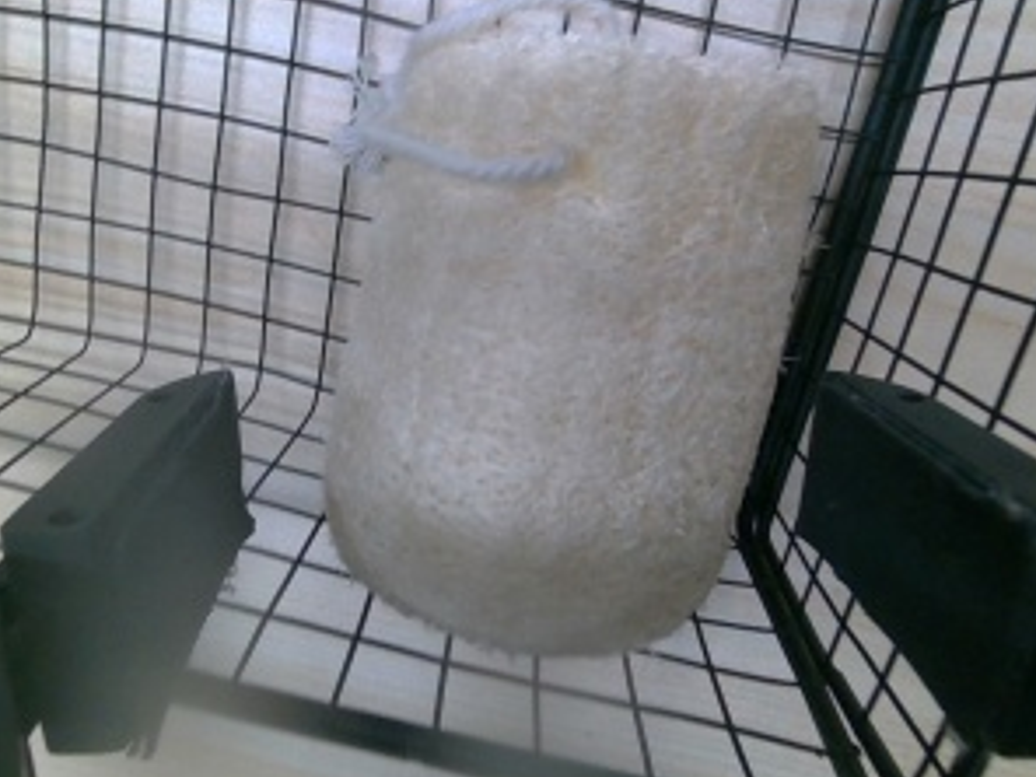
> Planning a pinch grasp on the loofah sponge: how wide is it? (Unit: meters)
0.056
